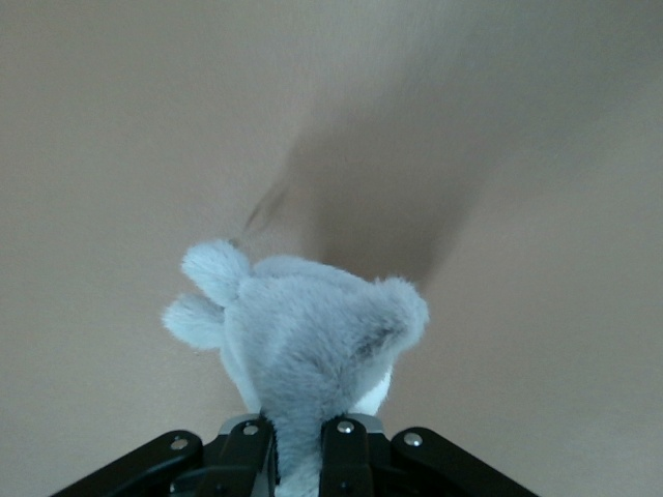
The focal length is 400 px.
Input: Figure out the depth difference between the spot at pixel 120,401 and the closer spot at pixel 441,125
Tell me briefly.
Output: by 0.080 m
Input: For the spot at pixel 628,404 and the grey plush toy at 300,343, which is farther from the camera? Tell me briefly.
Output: The more distant is the spot at pixel 628,404.
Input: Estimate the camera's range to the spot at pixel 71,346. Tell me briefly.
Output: About 0.268 m.
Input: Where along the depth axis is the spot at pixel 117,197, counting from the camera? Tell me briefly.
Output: About 0.229 m from the camera.
